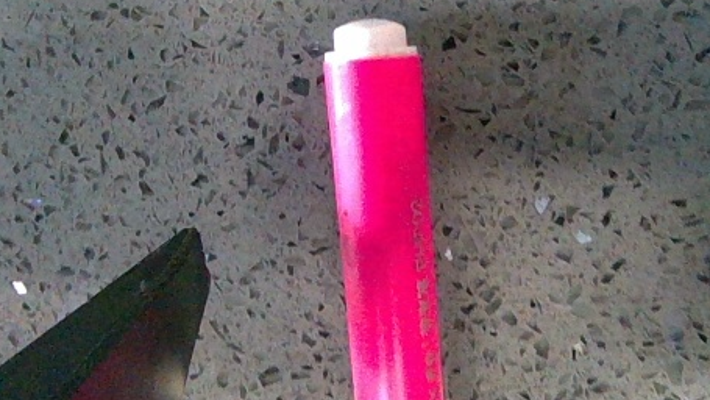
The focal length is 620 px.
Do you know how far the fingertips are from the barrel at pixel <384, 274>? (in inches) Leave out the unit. 0.4
